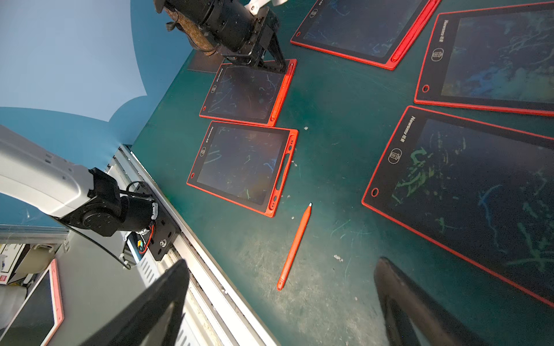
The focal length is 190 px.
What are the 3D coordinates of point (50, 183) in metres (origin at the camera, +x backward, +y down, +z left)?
(-0.264, 0.028, 0.308)

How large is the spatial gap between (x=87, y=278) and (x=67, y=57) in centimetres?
49.5

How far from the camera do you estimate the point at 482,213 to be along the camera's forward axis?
0.206 metres

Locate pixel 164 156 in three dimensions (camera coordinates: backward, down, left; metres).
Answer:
(-0.497, -0.012, 0.289)

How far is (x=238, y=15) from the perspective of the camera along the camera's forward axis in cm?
26.0

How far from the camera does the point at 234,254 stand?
0.321m

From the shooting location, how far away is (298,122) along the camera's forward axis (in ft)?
1.149

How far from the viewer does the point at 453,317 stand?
0.205 ft

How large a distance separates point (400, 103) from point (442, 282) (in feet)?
0.701

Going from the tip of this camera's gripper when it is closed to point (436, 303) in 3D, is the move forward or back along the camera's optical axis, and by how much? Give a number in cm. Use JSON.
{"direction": "back", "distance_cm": 2.8}

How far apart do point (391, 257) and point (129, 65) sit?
0.720m

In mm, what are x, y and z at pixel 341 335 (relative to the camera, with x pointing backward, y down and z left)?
(-226, 188, -74)

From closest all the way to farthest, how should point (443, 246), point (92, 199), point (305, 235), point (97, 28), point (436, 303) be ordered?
point (436, 303), point (443, 246), point (305, 235), point (92, 199), point (97, 28)

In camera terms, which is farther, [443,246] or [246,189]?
[246,189]

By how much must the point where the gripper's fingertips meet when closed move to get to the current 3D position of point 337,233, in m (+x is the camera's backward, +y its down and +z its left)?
(-0.168, 0.039, -0.081)

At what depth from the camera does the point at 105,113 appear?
54.9 cm

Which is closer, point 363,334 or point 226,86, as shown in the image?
point 363,334

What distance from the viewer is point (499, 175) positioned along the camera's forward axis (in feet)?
0.688

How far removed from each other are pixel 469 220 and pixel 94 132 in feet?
2.678

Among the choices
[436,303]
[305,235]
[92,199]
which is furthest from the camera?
[92,199]

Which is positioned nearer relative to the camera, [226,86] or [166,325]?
[166,325]

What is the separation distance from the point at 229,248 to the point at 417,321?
30.2 centimetres

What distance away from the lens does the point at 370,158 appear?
0.904 ft

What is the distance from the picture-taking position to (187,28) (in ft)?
0.895

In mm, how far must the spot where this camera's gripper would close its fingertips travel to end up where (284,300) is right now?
211

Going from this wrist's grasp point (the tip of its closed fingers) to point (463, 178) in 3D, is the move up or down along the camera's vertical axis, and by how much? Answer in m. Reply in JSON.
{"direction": "up", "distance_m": 0.032}

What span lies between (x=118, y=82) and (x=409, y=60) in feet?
2.268
